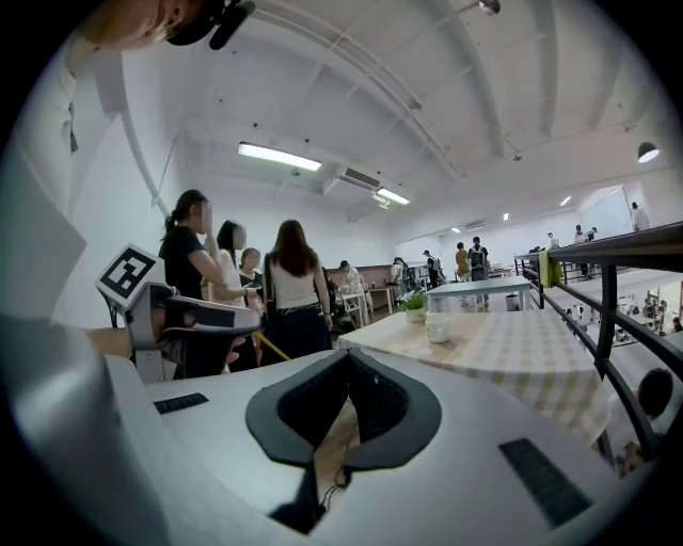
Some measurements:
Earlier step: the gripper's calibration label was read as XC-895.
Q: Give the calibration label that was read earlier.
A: XC-895
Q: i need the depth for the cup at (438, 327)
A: 0.53 metres
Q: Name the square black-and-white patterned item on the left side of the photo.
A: It is a printed fiducial marker, similar to a QR-style tag.
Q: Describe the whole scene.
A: A wide fisheye view looks over a grey gripper with dark jaws into a large white room with ceiling lights and an air-conditioning unit. A group of people stands on the left, and more people are further back. On the right, a table with a checked cloth holds a small green plant and a white cup, next to a dark railing overlooking a lower level.
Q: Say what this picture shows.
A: A fisheye view from a gripper shows a busy white-walled room with several people standing around and a table with a checked cloth beside a railing.
